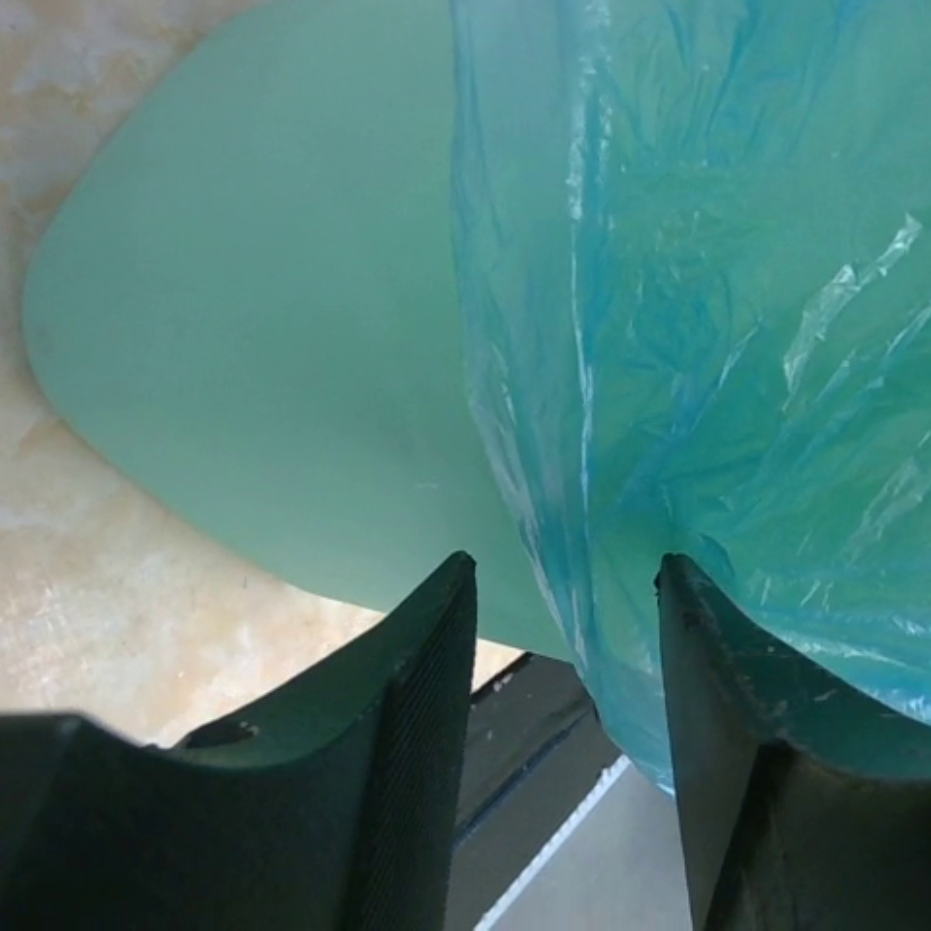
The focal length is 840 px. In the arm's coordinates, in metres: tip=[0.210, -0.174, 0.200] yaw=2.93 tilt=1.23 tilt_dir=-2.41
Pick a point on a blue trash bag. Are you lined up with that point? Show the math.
Blue trash bag: at (786, 241)
Going straight down, the gripper lands at: (568, 574)
Error right in the image ≈ -0.003 m
Error up in the image ≈ 0.053 m
Image right, in the arm's axes = (cos(yaw), sin(yaw)) = (cos(2.93), sin(2.93)) = (-0.978, 0.210)
Image up, in the arm's axes = (-sin(yaw), cos(yaw)) = (-0.210, -0.978)
Move = error right × image right + error up × image up = -0.003 × (-0.978, 0.210) + 0.053 × (-0.210, -0.978) = (-0.008, -0.052) m
Goal = tip + move = (0.210, -0.174) + (-0.008, -0.052) = (0.202, -0.226) m
Length of the move = √((-0.008)² + (-0.052)²) = 0.053 m
Lined up (within 0.02 m)? 0.053 ≥ 0.02, so no
